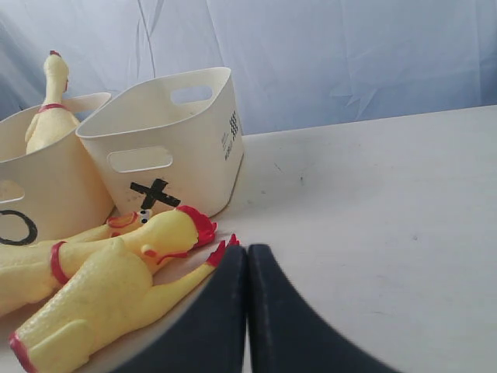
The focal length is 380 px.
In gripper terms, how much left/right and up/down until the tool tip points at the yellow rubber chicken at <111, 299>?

11.8 cm to the left and 15.5 cm down

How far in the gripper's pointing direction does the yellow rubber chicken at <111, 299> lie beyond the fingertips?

approx. 18.0 cm

